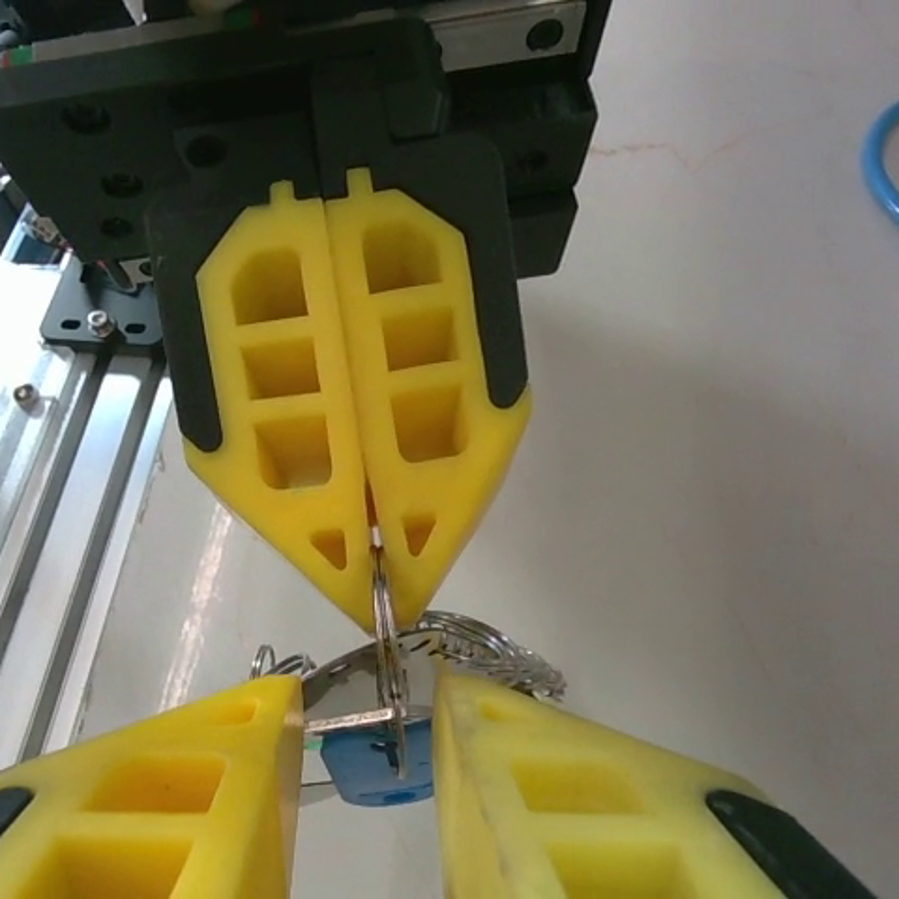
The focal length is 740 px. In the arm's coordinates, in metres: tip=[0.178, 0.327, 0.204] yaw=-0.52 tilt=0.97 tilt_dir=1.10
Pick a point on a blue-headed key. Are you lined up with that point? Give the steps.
Blue-headed key: pixel (373, 766)
Spot straight below the gripper: (377, 737)
Gap right in the image ≈ 0.000 m
Gap up in the image ≈ -0.004 m
Image right, in the arm's axes = (cos(yaw), sin(yaw)) = (cos(-0.52), sin(-0.52)) = (0.868, -0.497)
Image up, in the arm's axes = (-sin(yaw), cos(yaw)) = (0.497, 0.868)
Move = gap right * image right + gap up * image up = 0.000 * (0.868, -0.497) + (-0.004) * (0.497, 0.868) = (-0.002, -0.003) m
New position = tip + move = (0.178, 0.327) + (-0.002, -0.003) = (0.176, 0.324) m
Distance to move = sqrt((-0.002)^2 + (-0.003)^2) = 0.004 m
Lined up (within 0.02 m)? 0.004 < 0.02, so yes
